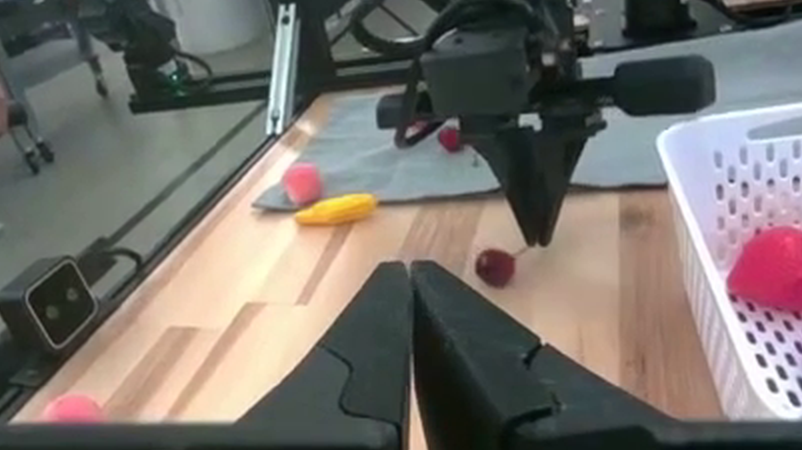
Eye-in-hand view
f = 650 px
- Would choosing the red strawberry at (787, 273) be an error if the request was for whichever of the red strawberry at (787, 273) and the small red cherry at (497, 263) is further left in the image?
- yes
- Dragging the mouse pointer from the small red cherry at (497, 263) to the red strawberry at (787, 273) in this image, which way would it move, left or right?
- right
